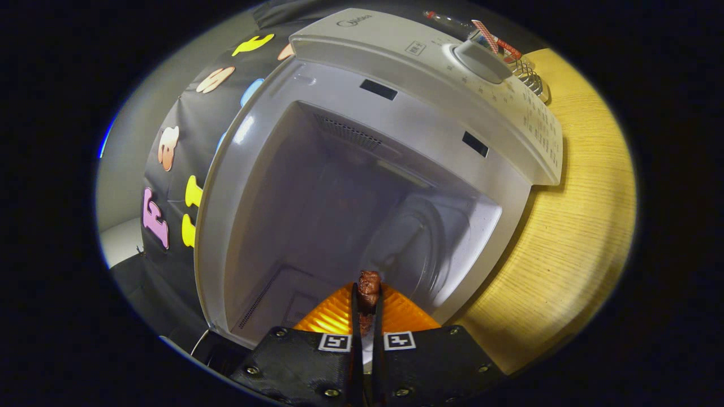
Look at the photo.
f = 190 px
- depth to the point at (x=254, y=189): 0.11 meters
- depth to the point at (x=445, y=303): 0.13 meters
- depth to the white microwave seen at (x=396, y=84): 0.09 meters
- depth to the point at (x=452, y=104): 0.09 meters
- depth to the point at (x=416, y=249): 0.20 meters
